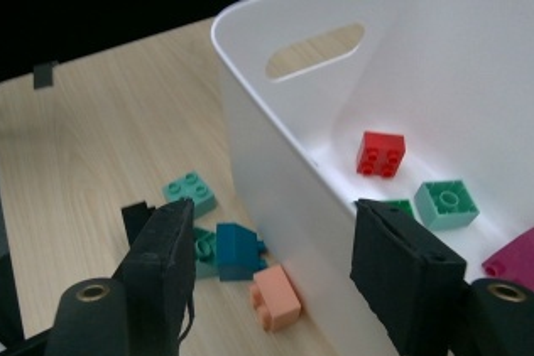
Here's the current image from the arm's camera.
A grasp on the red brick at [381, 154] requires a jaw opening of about 0.03 m.
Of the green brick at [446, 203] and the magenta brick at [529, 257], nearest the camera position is the magenta brick.
